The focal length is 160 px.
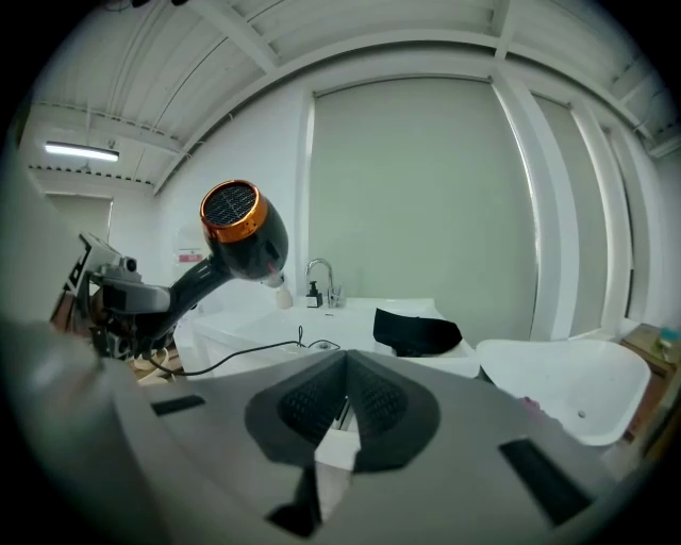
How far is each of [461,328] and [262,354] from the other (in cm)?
104.6

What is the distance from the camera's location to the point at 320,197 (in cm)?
106.2

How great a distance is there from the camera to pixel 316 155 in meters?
1.06

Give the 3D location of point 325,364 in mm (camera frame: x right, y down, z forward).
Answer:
(-11, 54, 85)

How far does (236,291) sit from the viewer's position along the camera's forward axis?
114.5 centimetres

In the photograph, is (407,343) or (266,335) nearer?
(407,343)

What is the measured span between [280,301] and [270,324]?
171 millimetres

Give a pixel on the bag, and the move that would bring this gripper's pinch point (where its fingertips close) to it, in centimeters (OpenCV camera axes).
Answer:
(416,333), offset (23.5, 14.5, 35.2)

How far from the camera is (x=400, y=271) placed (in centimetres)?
92.4

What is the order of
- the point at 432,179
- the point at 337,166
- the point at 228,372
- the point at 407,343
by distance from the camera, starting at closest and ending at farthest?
1. the point at 407,343
2. the point at 228,372
3. the point at 432,179
4. the point at 337,166

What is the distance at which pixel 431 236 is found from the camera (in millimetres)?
861

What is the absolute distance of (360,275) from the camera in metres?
1.00

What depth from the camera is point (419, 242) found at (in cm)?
88.4

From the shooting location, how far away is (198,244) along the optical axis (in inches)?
40.18

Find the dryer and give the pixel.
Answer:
(241, 228)

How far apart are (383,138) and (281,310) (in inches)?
51.03

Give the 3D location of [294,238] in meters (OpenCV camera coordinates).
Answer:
(-0.302, -0.192, 0.948)

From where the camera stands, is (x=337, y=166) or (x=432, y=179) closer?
(x=432, y=179)

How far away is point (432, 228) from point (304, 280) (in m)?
0.86
